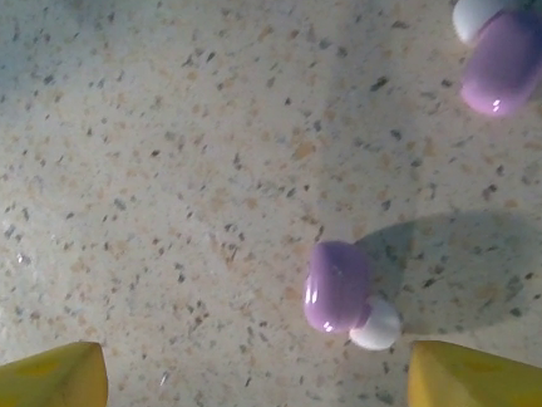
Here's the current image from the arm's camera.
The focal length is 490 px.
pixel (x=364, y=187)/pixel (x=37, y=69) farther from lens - pixel (x=37, y=69)
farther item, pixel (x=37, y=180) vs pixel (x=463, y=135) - pixel (x=37, y=180)
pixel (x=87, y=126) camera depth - 149 mm
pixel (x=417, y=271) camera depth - 120 mm
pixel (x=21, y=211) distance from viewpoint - 160 mm
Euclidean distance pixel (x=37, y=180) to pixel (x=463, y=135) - 129 mm
